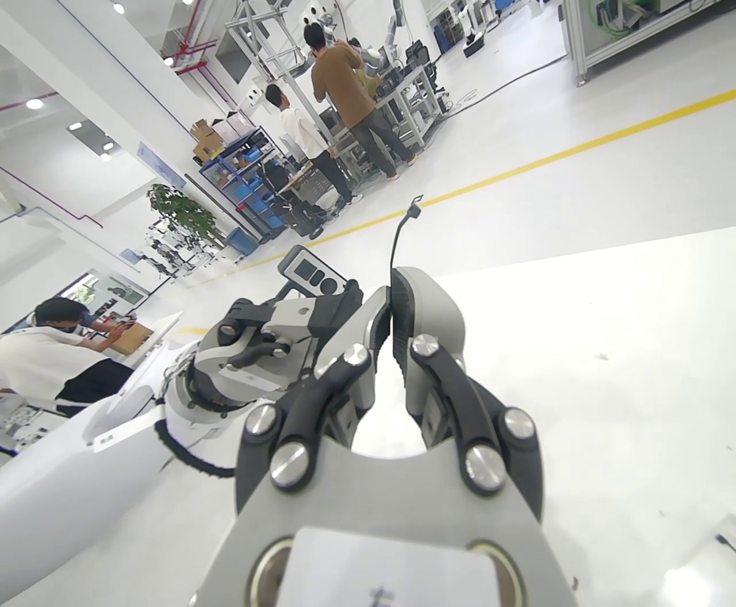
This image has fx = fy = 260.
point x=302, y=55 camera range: 372.4 cm
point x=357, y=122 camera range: 295.5 cm
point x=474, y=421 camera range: 6.6 cm
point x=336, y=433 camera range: 7.5 cm
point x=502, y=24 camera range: 508.9 cm
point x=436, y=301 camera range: 10.3 cm
